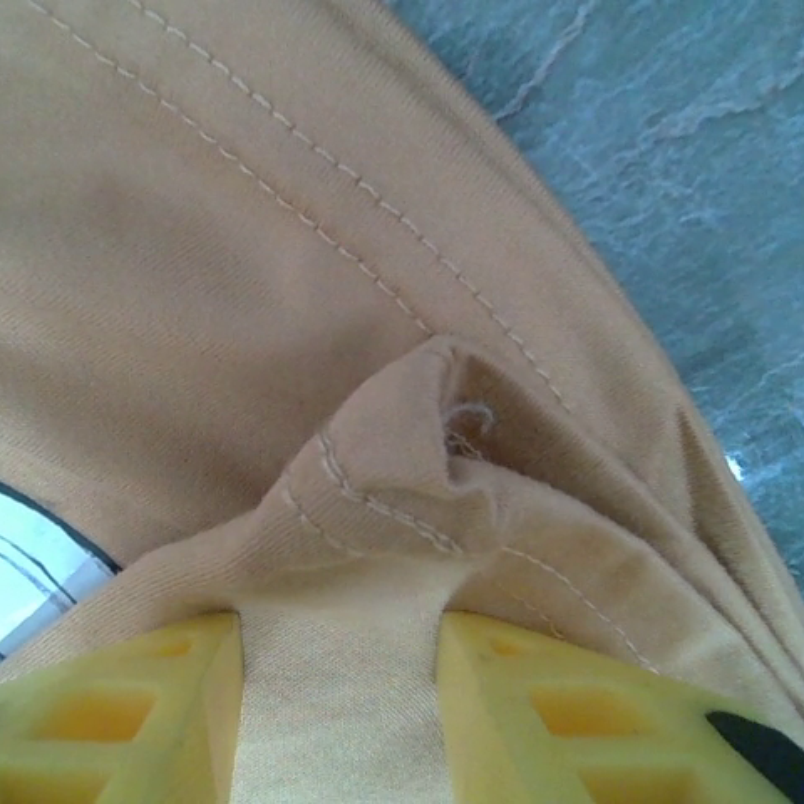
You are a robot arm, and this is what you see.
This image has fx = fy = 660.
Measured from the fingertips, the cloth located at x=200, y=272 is five centimetres away.
